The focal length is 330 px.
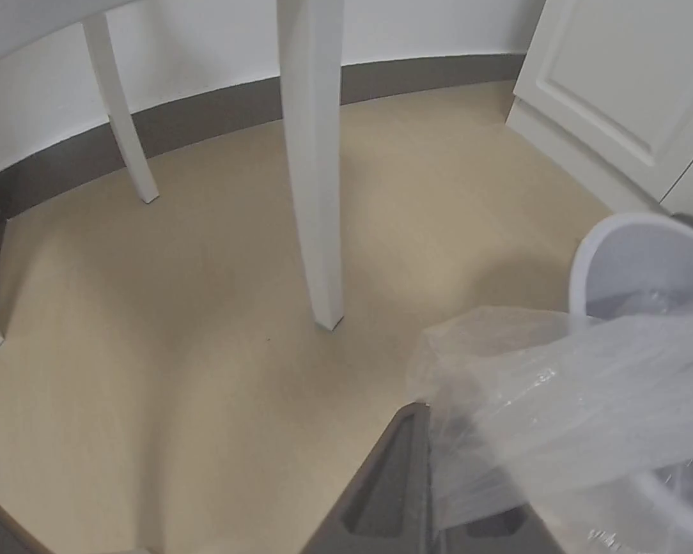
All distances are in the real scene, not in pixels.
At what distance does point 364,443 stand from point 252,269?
25.6cm

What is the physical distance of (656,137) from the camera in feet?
1.19

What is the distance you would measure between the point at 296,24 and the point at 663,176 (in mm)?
622

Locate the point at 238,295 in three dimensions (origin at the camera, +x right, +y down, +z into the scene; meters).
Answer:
(-0.137, 0.025, 0.424)

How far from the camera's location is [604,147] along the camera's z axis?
0.47 meters

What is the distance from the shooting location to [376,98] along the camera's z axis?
713 millimetres

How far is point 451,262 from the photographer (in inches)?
17.85

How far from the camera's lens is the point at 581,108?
475 millimetres

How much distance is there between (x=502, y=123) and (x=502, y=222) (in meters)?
0.36

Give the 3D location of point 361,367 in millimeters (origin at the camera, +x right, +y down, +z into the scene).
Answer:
(15, 102, 372)

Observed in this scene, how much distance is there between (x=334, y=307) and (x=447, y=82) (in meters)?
0.73

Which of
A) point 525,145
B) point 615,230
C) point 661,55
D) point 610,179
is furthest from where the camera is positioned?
point 525,145

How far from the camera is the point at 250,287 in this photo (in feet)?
1.41

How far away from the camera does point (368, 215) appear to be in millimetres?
502

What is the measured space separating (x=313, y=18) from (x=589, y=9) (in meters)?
0.60

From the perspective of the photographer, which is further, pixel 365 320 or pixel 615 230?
pixel 365 320

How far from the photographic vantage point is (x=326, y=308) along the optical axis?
1.166ft

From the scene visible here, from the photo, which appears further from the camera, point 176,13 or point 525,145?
point 525,145

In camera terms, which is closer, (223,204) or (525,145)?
(223,204)

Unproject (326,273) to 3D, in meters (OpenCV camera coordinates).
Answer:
(-0.018, -0.003, 0.305)

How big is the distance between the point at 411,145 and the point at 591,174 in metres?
0.39

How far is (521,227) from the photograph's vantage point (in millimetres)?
492

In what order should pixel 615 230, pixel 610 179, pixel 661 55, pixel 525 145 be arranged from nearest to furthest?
1. pixel 615 230
2. pixel 661 55
3. pixel 610 179
4. pixel 525 145
